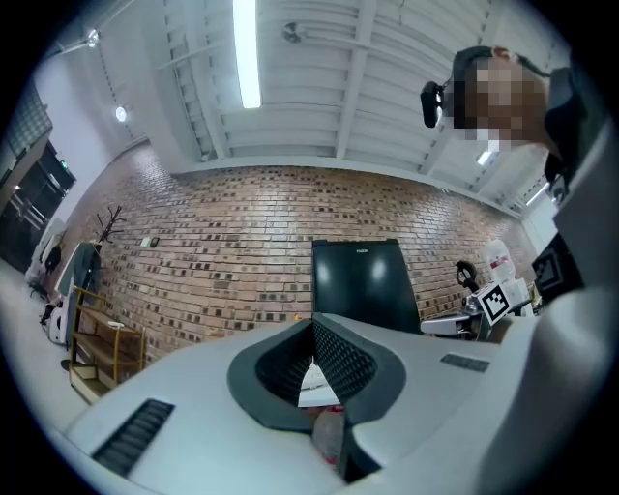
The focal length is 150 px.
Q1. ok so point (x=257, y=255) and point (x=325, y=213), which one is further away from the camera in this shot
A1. point (x=325, y=213)

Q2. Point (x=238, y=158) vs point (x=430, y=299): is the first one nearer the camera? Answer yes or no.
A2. No

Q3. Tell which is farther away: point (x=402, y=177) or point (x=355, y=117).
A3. point (x=402, y=177)

